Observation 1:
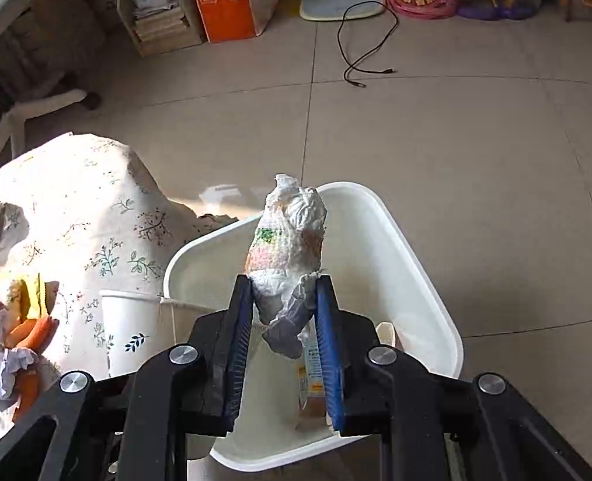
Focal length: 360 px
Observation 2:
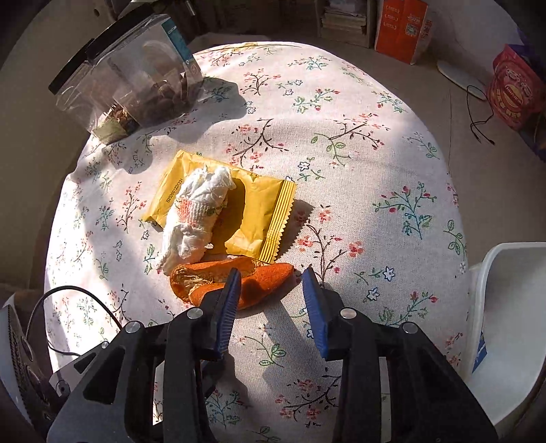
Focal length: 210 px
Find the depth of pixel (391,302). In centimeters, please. 12.0
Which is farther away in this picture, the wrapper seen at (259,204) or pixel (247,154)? pixel (247,154)
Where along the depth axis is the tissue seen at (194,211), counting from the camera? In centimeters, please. 13.5
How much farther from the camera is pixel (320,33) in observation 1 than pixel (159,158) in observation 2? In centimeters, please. 70.6
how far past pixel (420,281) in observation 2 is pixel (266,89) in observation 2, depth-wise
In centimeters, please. 8.5
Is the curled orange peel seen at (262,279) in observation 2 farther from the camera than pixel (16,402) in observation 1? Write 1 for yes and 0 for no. 0
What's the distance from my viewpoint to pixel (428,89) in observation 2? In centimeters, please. 48.0
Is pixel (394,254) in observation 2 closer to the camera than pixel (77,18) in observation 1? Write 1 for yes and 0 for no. 1
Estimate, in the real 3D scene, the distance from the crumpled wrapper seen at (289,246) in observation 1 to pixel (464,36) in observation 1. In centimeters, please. 99.2
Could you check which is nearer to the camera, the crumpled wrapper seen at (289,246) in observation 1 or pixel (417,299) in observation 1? crumpled wrapper seen at (289,246) in observation 1
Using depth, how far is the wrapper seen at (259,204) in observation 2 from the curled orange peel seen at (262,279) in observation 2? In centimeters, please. 5.1
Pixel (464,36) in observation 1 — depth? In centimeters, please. 79.7
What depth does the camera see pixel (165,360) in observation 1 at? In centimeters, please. 7.8
